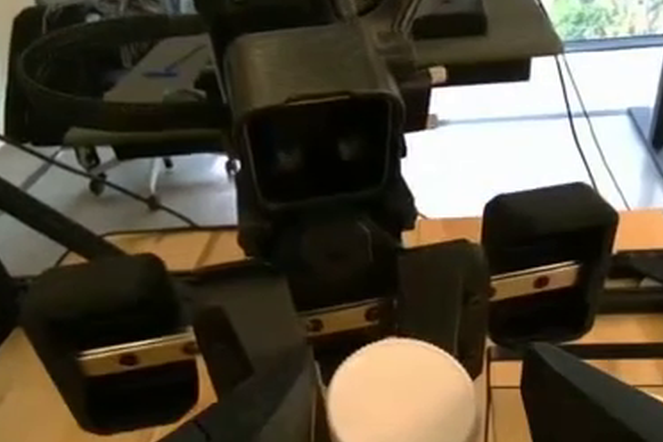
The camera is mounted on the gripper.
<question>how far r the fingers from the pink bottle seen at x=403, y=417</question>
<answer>Estimated at 0.016 m.</answer>
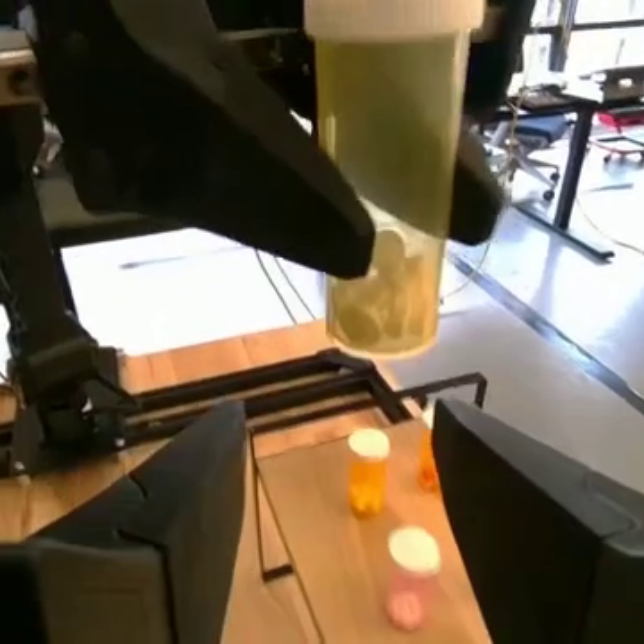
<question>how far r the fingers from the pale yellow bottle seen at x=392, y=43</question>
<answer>Estimated at 0.064 m.</answer>
